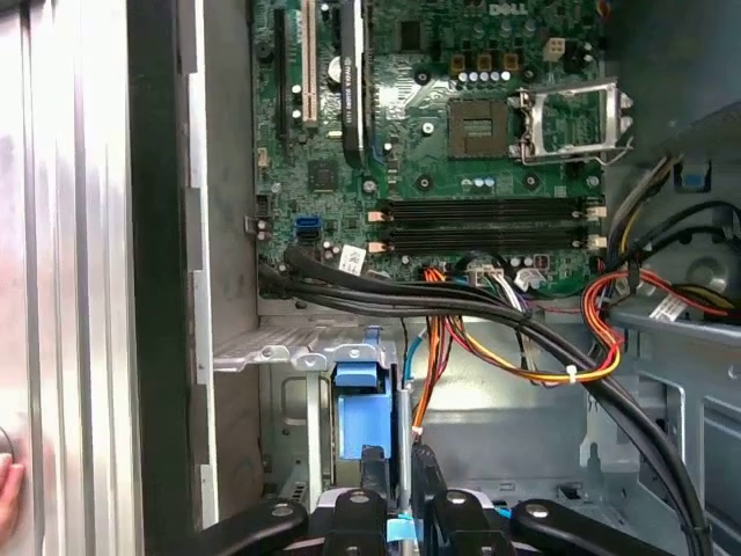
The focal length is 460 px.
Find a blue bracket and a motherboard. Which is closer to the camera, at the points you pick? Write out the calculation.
Blue bracket: pixel (364, 410), depth: about 18.9 cm
Motherboard: pixel (444, 133), depth: about 32.6 cm
Comparison: 18.9 < 32.6
Closer to the camera: blue bracket
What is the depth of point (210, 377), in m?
0.180
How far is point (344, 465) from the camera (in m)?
0.192
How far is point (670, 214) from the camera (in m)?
0.330
